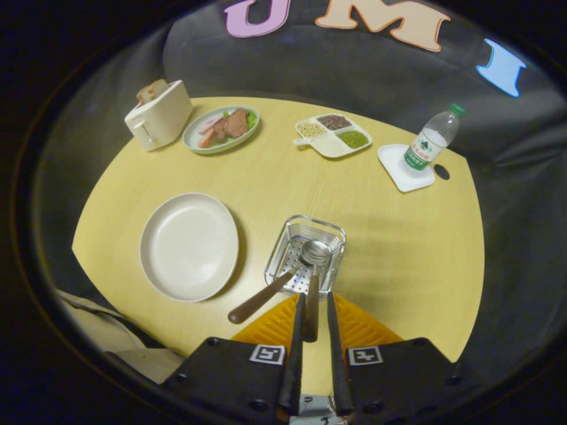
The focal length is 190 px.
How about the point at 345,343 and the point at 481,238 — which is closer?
the point at 345,343

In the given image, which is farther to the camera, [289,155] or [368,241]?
[289,155]

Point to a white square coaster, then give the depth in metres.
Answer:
[398, 170], 0.371 metres

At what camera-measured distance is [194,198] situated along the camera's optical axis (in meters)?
0.35

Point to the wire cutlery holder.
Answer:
[305, 254]

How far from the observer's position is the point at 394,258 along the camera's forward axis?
0.30 meters

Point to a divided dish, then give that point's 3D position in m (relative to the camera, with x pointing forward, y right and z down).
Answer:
(332, 136), at (0.420, 0.108, -0.212)

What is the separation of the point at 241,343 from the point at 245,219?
29.7 cm

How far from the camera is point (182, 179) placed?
0.41 meters

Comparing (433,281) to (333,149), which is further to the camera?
(333,149)

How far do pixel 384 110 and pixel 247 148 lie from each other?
442mm

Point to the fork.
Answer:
(264, 295)

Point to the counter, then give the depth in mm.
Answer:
(391,236), 318 mm

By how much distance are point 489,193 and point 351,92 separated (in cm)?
67.1

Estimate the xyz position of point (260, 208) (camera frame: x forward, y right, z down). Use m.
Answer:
(0.364, -0.044, -0.008)

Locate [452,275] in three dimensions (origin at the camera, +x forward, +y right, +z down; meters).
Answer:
(0.264, 0.338, 0.150)

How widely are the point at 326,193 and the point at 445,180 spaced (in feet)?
1.06

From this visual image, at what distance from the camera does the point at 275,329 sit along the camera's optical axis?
3.46 inches

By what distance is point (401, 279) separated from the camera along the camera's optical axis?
0.28 metres

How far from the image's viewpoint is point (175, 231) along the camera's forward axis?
13.35 inches

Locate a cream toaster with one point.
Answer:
(158, 114)

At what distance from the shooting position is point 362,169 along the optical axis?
388 millimetres

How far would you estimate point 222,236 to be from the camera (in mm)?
331
